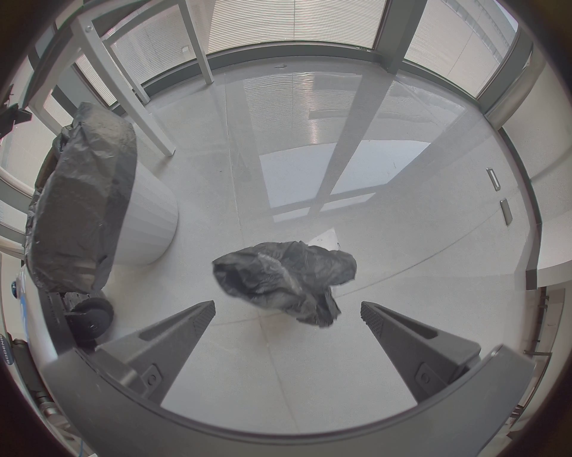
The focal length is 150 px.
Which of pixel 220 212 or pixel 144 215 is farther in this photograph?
pixel 220 212

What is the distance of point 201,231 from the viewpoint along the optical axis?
0.294m

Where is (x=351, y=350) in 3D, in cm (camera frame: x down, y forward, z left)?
(22.6, 22.8, -12.3)

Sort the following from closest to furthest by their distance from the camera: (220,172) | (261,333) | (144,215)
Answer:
(144,215)
(261,333)
(220,172)

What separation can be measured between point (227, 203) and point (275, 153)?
0.155m

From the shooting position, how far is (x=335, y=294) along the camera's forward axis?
25.5 centimetres

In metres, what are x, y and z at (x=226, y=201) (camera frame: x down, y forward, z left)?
(-0.058, 0.305, 0.122)

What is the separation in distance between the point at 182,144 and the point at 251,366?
1.803 ft

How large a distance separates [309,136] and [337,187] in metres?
0.153

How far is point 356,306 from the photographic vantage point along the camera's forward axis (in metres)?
0.248

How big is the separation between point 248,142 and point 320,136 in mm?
176

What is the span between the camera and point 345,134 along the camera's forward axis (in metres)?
0.339

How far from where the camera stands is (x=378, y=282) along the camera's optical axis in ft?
0.838

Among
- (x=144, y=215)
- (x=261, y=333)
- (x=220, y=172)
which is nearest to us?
(x=144, y=215)

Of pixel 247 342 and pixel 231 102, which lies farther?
pixel 231 102

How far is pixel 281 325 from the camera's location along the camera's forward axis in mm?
249

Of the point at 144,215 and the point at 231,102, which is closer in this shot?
the point at 144,215

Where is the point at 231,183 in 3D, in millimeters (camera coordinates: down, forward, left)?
(-101, 314, 115)

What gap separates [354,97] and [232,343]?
745 millimetres

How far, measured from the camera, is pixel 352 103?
375 mm

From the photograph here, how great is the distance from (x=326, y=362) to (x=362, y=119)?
0.597 meters

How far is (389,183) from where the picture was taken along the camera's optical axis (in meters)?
0.302

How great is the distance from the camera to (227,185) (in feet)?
1.027
